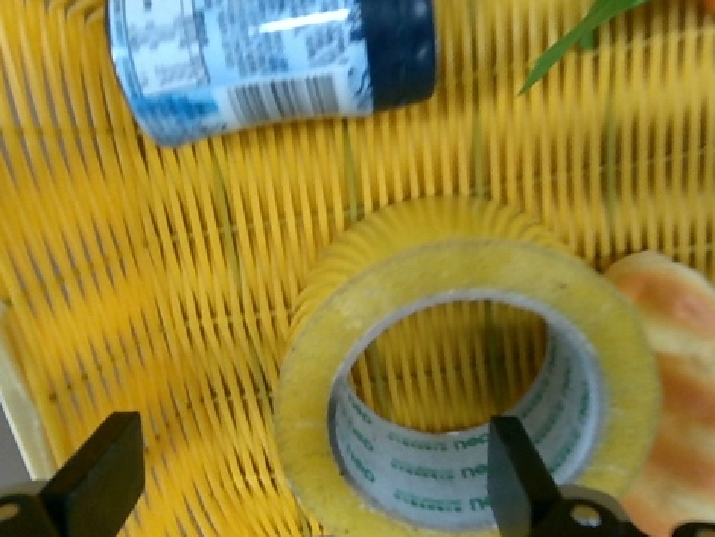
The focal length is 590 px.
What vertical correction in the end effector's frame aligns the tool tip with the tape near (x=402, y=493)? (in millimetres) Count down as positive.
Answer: 33
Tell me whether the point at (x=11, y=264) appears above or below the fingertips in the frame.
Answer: Above
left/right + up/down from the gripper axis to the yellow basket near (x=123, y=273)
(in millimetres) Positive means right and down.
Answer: (-69, -36)
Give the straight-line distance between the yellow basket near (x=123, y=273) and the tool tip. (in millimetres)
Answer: 88
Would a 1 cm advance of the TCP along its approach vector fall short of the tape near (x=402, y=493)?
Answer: Yes
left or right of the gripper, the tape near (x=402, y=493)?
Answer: right
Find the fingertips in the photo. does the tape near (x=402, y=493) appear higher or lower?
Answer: Lower
